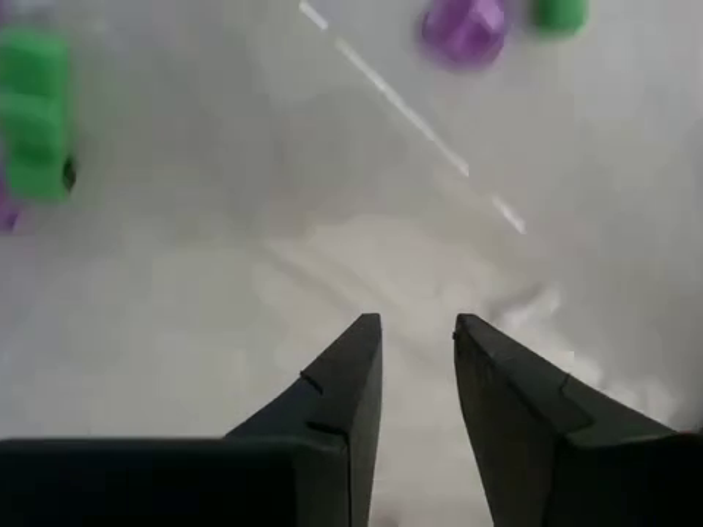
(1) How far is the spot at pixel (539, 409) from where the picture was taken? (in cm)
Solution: 6.4 centimeters.
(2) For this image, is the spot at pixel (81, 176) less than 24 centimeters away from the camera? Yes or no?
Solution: Yes.
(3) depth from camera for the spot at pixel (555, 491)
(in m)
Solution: 0.061 meters.
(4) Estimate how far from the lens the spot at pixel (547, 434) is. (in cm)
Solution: 6.2 centimeters.
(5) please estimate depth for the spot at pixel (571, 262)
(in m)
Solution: 0.171 meters.
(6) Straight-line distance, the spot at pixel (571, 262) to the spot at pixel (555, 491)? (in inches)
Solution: 5.0 inches.
